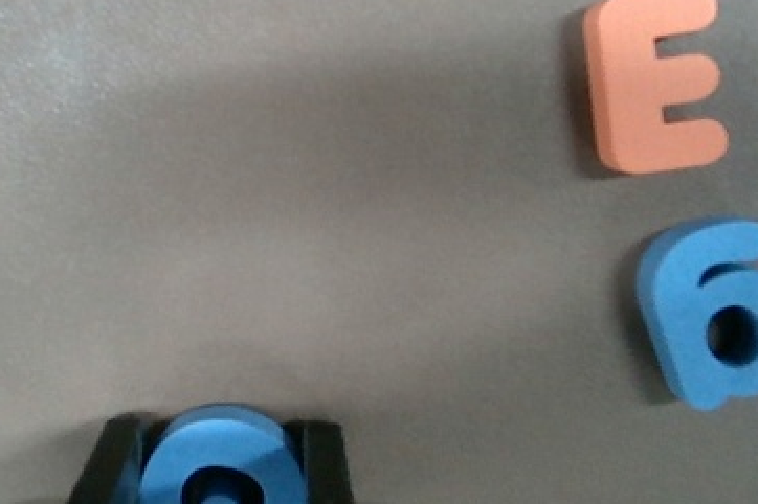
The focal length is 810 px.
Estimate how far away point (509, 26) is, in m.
0.148
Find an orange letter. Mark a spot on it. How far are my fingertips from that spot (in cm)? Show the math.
Where the fingertips would meet: at (221, 493), depth: about 16.4 cm
Orange letter: at (635, 82), depth: about 14.2 cm
Ahead = object depth - fingertip depth = 14.2 - 16.4 = -2.2 cm
Right of the fingertips: about 7.4 cm
Down from the fingertips: about -8.1 cm
Total distance = sqrt(ahead^2 + right^2 + down^2) = sqrt((-2.2)^2 + 7.4^2 + (-8.1)^2) = 11.2 cm
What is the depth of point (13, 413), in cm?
15.9
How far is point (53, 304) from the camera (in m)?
0.157
